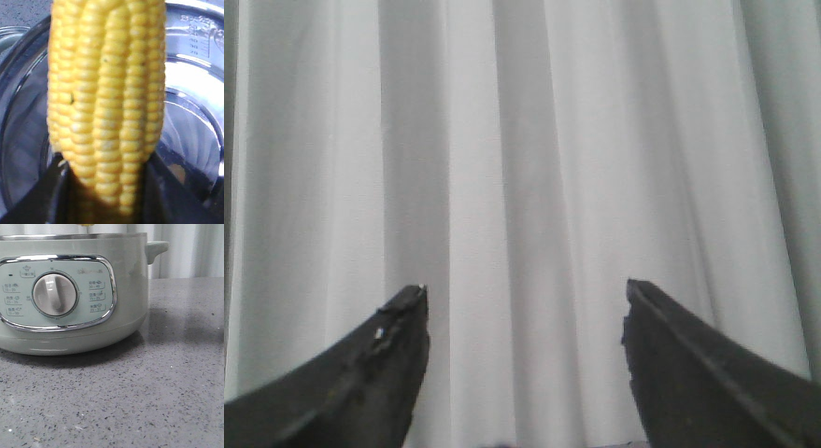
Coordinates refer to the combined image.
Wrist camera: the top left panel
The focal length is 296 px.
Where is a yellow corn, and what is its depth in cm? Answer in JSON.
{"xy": [107, 72], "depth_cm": 9.0}
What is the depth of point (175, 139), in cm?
27.8
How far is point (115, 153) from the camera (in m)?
0.092
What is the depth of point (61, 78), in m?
0.095
